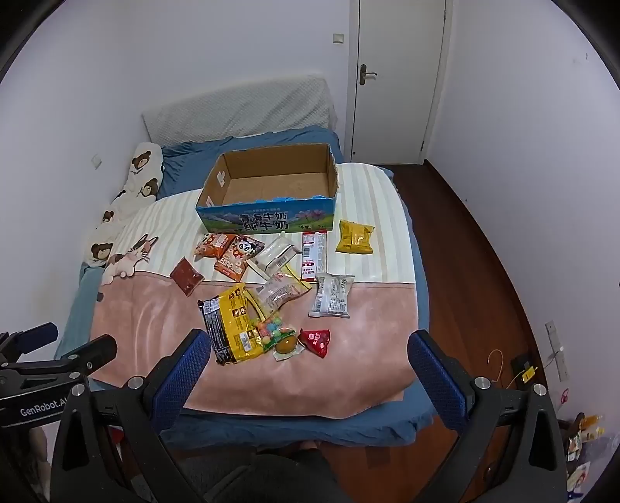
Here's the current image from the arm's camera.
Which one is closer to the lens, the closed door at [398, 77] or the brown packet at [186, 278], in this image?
The brown packet.
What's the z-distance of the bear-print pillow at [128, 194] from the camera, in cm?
About 111.2 centimeters.
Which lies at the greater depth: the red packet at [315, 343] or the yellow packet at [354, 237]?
The yellow packet.
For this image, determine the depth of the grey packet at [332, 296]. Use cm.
About 46.3 centimeters.
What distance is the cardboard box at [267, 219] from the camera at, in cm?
About 53.0 centimeters.
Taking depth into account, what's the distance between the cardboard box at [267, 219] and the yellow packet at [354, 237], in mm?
About 200 millimeters.
